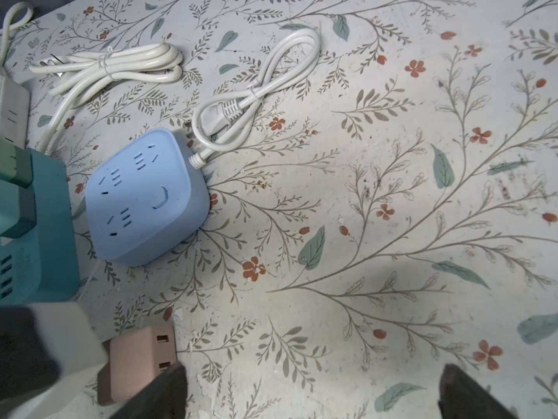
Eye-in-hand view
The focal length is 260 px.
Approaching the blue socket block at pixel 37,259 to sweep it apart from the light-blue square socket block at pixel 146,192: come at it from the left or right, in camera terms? right
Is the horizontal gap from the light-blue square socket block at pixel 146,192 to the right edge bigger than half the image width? yes
